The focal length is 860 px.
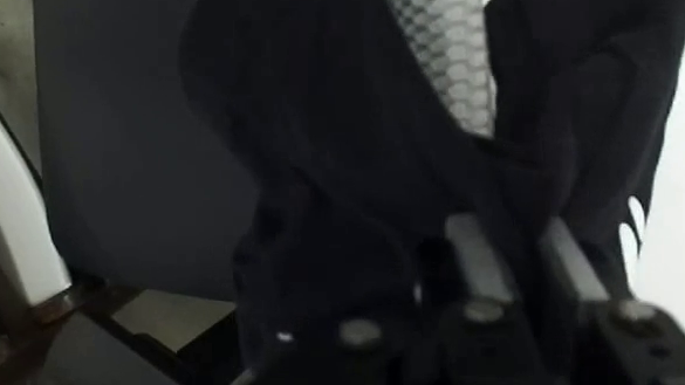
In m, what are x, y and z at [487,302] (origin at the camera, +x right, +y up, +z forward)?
(0.023, -0.017, 0.134)

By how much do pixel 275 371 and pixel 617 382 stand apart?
0.154ft

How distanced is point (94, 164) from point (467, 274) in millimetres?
786

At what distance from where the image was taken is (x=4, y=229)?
953mm

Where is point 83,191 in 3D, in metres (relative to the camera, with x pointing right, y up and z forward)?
(-0.271, 0.001, 0.899)

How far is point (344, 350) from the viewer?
0.389ft

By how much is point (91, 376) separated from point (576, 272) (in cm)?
64.9

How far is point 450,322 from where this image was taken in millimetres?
130

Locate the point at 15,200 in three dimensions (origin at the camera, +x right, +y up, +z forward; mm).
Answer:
(-362, -9, 953)

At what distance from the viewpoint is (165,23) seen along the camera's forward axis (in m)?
0.814

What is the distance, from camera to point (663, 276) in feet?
1.709

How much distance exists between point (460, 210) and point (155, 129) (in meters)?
0.712

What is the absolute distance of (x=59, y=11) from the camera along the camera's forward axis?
0.857m

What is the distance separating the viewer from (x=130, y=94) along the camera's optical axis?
0.847m

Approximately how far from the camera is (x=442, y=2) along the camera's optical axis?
0.597 ft

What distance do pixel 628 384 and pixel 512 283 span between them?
0.034 metres

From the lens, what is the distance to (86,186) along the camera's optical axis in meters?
0.895
